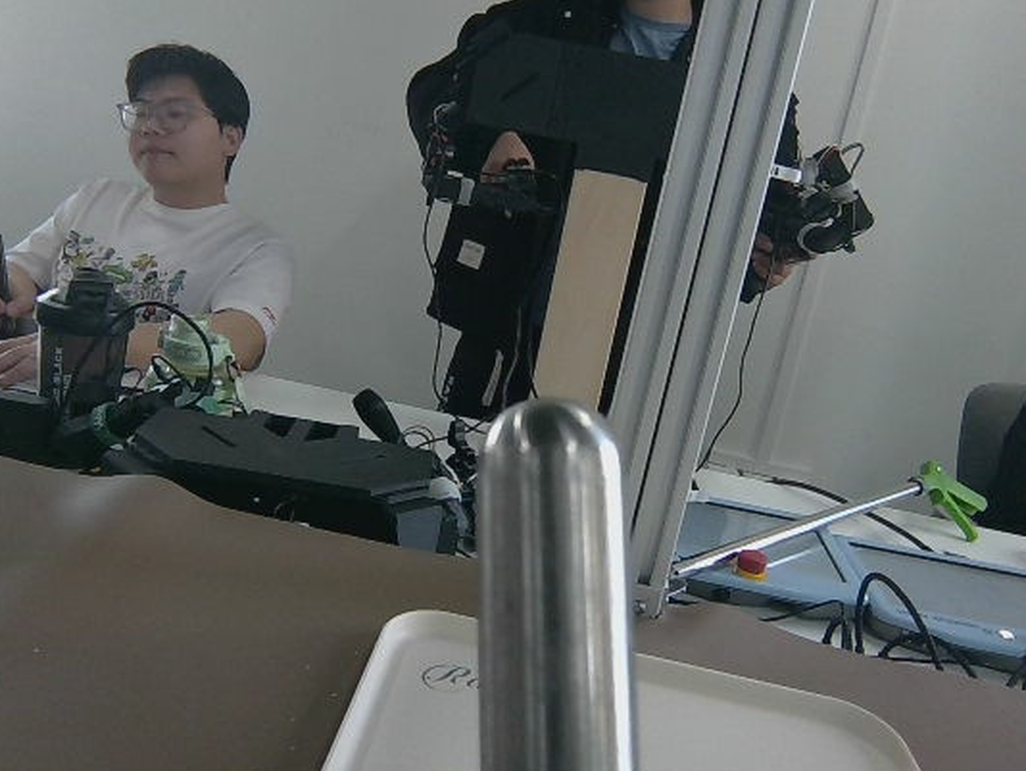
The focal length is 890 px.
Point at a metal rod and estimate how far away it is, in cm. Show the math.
Position in the image: (556, 600)
Endpoints: (482, 607), (628, 606)
Apparent size = √((628 − 482)² + (607 − 606)²) = 146 px
Physical size ≈ 1.8 cm
Depth = focal length × physical size / apparent size = 890 × 1.8 / 146 = 11.0 cm
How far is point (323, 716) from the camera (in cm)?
45.5
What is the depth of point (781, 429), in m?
2.616
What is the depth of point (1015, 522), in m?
1.593
